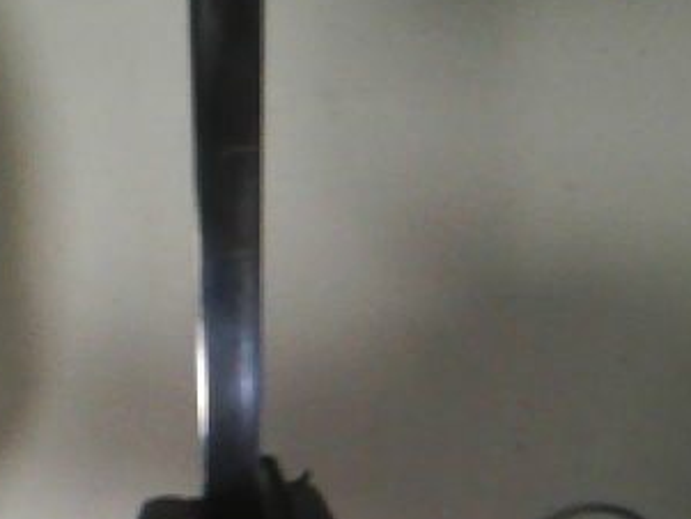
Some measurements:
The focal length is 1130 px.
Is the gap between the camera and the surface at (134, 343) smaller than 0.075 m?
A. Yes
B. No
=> B. No
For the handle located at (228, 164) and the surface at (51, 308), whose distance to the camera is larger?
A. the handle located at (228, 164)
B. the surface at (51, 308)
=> B. the surface at (51, 308)
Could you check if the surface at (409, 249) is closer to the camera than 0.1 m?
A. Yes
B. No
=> B. No
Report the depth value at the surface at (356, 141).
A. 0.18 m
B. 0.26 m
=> A. 0.18 m
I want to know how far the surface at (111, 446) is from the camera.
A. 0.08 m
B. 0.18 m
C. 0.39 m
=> B. 0.18 m
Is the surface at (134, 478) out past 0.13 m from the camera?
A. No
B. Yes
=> B. Yes
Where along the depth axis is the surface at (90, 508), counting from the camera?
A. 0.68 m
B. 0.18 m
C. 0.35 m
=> B. 0.18 m
